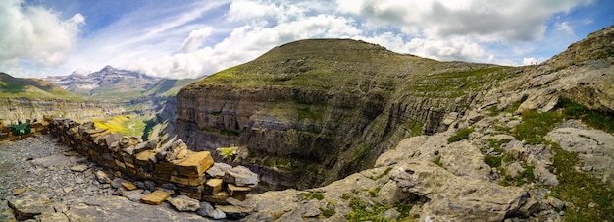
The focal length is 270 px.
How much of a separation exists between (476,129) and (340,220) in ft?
44.3

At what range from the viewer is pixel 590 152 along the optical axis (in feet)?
39.9

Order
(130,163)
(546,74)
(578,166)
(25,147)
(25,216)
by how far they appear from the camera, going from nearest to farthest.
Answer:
(25,216) < (578,166) < (130,163) < (25,147) < (546,74)

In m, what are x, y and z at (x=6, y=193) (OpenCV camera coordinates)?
(-13.26, 3.61, 12.06)

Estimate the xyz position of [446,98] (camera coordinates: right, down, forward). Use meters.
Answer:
(24.62, -2.16, 48.16)

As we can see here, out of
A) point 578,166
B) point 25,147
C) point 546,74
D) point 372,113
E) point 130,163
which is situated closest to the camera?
point 578,166

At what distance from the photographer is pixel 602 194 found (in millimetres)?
10133

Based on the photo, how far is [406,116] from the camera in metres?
58.7

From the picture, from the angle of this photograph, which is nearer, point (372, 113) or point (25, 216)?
point (25, 216)

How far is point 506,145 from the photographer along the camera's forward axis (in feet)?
52.1

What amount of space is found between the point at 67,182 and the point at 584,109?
27975mm

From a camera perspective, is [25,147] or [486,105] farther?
[486,105]

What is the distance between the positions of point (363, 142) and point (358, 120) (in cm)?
972

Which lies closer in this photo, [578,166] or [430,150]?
[578,166]

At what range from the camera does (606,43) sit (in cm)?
2008

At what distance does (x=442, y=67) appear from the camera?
67.3 meters

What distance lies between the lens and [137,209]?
11867mm

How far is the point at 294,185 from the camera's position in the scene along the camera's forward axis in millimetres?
77125

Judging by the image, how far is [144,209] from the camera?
39.3 ft

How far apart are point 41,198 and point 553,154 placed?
901 inches

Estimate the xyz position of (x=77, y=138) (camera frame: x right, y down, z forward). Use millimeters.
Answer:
(-15394, 1813, 18375)

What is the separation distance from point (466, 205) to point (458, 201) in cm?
40

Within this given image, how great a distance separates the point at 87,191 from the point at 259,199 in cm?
829
